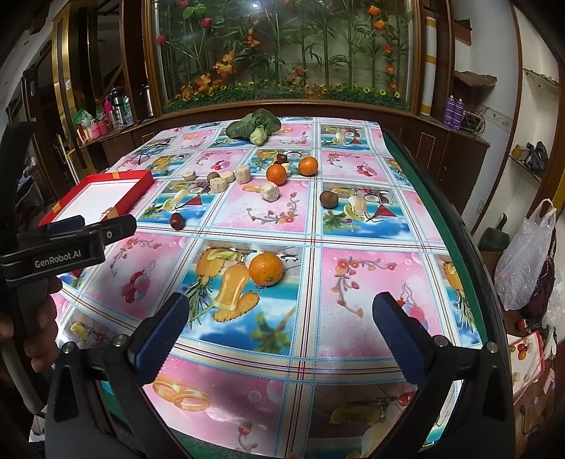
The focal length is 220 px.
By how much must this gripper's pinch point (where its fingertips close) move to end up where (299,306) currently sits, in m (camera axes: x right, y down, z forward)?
(0.016, 0.030, 0.058)

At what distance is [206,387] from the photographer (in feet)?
0.422

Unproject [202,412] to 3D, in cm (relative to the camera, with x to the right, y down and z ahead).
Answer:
(-5.8, 13.3, 11.3)

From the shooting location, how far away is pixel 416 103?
38.35 inches

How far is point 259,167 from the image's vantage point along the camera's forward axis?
39.6cm

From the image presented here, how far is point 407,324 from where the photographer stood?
0.234 ft

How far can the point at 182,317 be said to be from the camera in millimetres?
92

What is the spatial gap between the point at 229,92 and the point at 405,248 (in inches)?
55.55

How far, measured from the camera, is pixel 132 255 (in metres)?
0.242

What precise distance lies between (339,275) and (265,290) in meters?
0.075

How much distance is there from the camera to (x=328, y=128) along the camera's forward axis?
0.527m

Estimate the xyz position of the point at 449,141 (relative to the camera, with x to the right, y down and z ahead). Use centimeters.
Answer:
(103.1, -56.0, 93.4)

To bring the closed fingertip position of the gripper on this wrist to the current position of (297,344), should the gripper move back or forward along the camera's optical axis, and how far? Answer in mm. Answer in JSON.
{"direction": "forward", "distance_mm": 29}

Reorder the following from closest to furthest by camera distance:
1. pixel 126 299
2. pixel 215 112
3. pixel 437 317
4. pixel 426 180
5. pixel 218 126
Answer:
pixel 437 317, pixel 126 299, pixel 426 180, pixel 218 126, pixel 215 112

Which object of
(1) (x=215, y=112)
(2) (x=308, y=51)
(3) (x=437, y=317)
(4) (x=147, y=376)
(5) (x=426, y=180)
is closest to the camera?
(4) (x=147, y=376)

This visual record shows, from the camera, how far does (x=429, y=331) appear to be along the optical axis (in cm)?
15.0

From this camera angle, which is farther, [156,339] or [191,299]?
[191,299]

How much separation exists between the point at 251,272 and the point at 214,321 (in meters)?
0.057

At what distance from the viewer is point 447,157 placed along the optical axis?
1001 mm

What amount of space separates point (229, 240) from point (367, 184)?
244 millimetres

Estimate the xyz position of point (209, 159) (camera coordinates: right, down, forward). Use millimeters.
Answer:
(-156, -165, 449)

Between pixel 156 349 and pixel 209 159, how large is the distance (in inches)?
17.78

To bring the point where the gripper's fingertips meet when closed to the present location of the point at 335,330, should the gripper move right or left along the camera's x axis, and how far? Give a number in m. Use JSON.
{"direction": "right", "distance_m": 0.046}

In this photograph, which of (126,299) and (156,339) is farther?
(126,299)

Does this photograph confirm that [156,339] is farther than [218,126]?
No

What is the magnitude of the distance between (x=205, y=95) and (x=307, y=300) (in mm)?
1494

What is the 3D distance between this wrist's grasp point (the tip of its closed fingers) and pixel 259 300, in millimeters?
73
